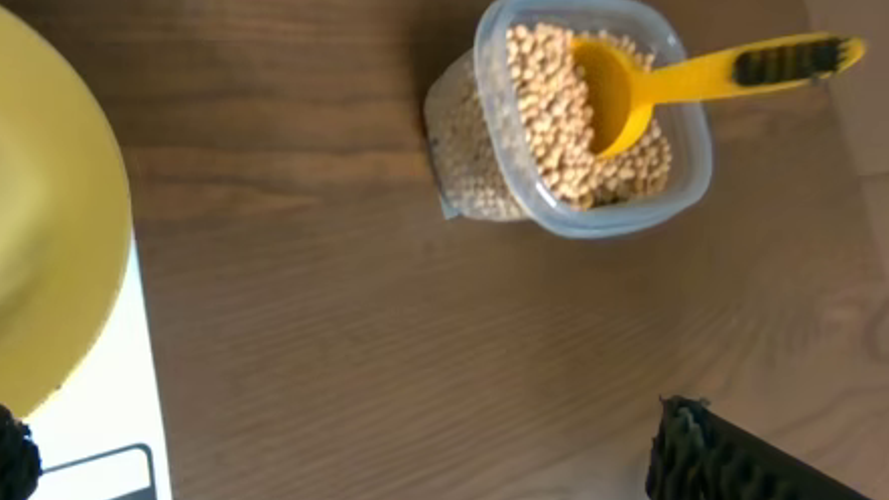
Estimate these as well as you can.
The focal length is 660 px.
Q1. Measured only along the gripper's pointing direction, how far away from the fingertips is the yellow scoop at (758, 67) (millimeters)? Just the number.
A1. 211

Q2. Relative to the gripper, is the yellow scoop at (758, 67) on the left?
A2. No.

